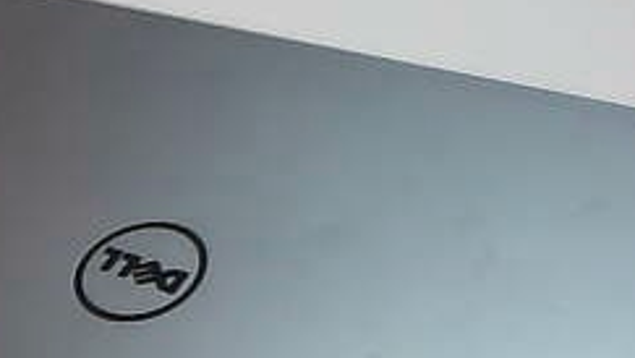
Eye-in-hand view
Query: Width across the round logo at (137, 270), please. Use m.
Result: About 0.040 metres, judging by the image.
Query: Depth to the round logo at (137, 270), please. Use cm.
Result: I'd estimate 34.7 centimetres.
